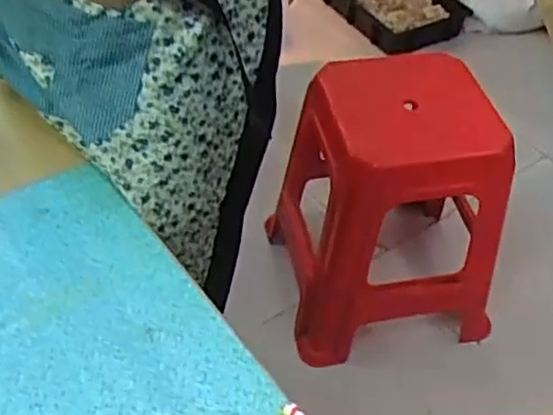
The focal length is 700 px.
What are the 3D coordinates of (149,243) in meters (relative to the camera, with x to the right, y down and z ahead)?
(-0.105, 0.030, 0.580)

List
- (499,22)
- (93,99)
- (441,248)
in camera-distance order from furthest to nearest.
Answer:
1. (499,22)
2. (441,248)
3. (93,99)

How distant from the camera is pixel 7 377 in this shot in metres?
0.490

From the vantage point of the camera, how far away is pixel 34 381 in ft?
1.602

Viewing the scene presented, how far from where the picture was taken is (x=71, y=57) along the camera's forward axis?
53.7 centimetres

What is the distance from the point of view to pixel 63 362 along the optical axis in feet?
1.641

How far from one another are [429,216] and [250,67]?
39.09 inches

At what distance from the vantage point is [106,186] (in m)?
0.614

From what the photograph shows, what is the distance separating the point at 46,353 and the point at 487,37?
5.692ft

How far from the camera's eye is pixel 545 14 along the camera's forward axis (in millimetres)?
1843

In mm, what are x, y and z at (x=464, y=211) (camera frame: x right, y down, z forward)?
(344, 7, 1268)

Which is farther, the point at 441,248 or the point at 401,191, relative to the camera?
the point at 441,248

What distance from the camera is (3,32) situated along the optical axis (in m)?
0.551

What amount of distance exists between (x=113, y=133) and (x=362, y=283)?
28.61 inches

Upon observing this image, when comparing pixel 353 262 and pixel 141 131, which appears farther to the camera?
pixel 353 262

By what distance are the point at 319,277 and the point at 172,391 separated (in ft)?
2.638

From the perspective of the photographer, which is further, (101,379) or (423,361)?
(423,361)

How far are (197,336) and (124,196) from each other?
0.147 metres

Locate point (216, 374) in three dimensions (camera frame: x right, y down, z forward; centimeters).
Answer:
(-4.3, 12.0, 50.2)

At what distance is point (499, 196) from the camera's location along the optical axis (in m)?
1.164

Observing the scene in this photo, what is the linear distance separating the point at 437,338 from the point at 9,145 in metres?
1.169

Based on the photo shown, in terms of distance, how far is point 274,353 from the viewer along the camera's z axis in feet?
4.158

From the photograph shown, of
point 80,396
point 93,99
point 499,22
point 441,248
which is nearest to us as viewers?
point 80,396
